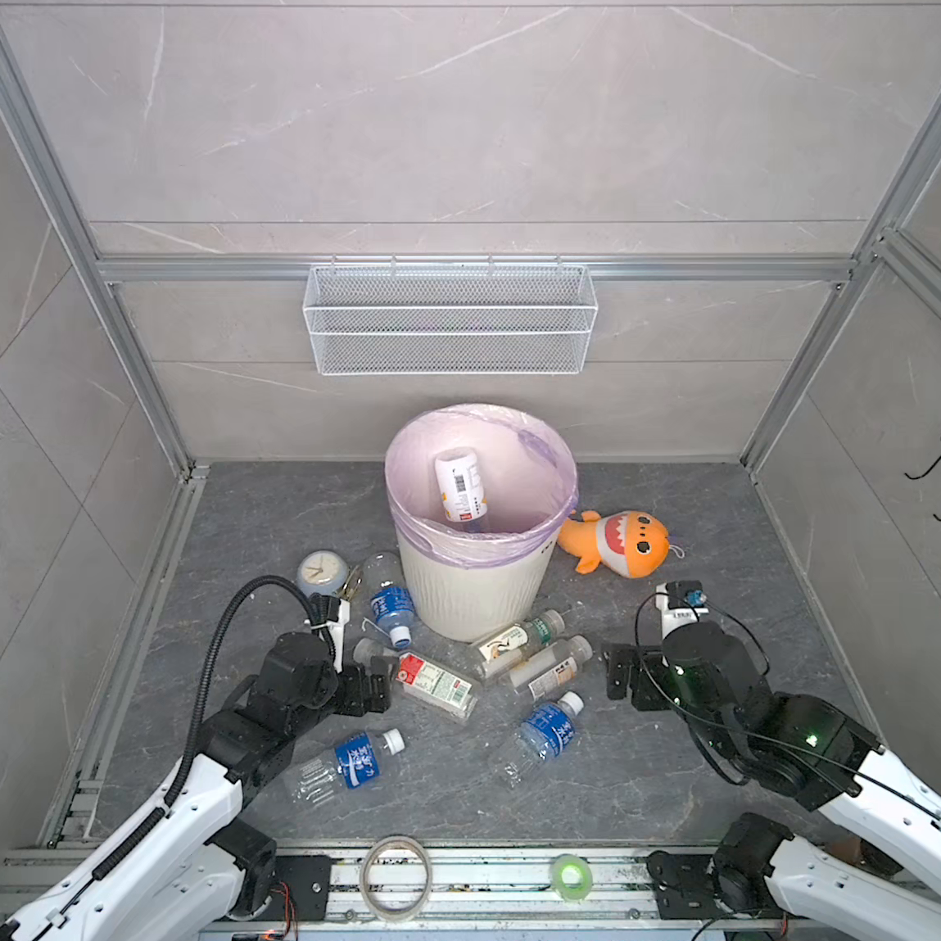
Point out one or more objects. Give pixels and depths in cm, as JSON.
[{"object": "pink bin liner bag", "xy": [529, 473], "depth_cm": 90.2}, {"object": "orange shark plush toy", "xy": [631, 544], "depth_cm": 99.3}, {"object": "green tape roll", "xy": [572, 876], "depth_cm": 76.2}, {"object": "cream ribbed trash bin", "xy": [483, 603], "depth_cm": 86.1}, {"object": "white wire mesh basket", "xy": [354, 332], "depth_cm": 101.3}, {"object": "clear tape roll", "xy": [395, 875], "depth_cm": 77.8}]
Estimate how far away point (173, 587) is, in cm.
104.5
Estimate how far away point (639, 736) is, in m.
0.88
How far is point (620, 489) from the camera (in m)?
1.19
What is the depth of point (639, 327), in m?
1.02
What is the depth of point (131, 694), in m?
0.93
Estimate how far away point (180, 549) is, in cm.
110.8
